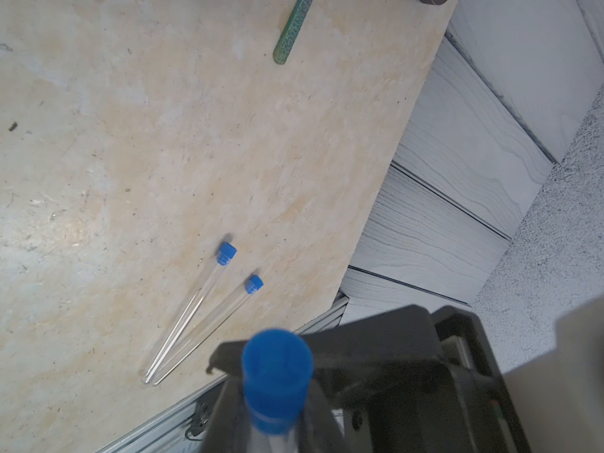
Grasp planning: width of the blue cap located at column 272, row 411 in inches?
0.6 inches
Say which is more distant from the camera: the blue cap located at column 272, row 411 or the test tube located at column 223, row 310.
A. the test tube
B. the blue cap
A
